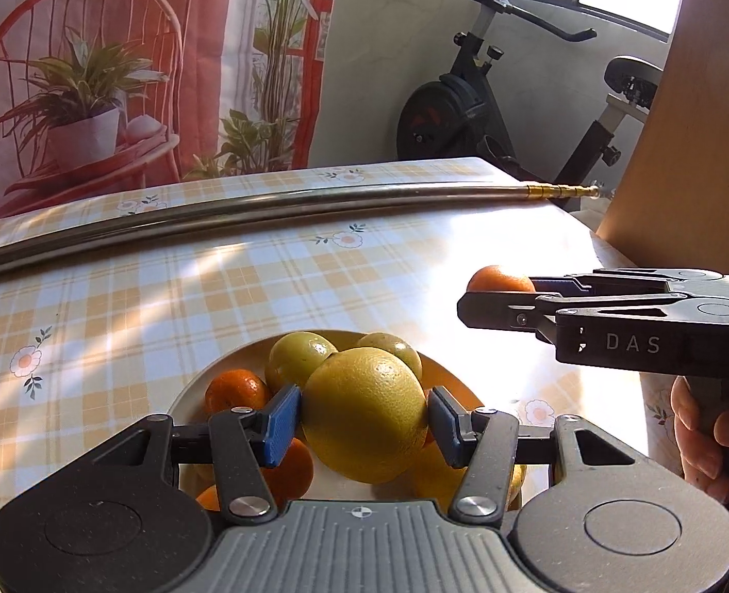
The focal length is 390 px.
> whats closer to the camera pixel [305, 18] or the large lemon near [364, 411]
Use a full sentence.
Weighing pixel [305, 18] against the large lemon near [364, 411] for camera distance, the nearer is the large lemon near [364, 411].
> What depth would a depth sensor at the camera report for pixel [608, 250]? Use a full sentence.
From the viewpoint of this photo, pixel [608, 250] is 0.491 m away.
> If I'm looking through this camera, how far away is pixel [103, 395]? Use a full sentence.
The photo places pixel [103, 395] at a depth of 0.202 m.
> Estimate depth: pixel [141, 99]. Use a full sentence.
The estimated depth of pixel [141, 99] from the camera is 0.541 m.
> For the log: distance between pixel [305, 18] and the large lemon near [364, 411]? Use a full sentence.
Measured in 3D, the distance from pixel [305, 18] to the large lemon near [364, 411] is 1.006 m.
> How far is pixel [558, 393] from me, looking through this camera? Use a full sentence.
Seen from the camera, pixel [558, 393] lies at a depth of 0.267 m.
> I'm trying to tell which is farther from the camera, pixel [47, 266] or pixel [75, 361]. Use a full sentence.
Of pixel [47, 266] and pixel [75, 361], the one with the larger depth is pixel [47, 266].
